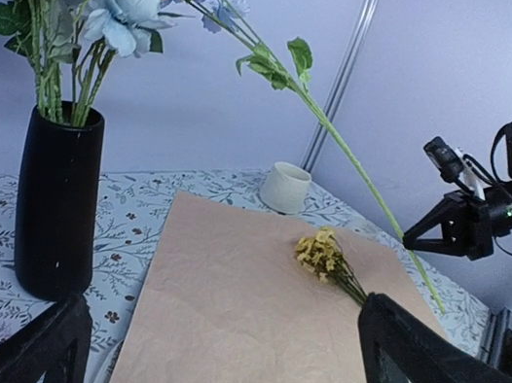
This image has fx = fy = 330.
How much left-right adjustment before the fingers are lined up with the black vase located at (58,176)? -> 5.7 inches left.
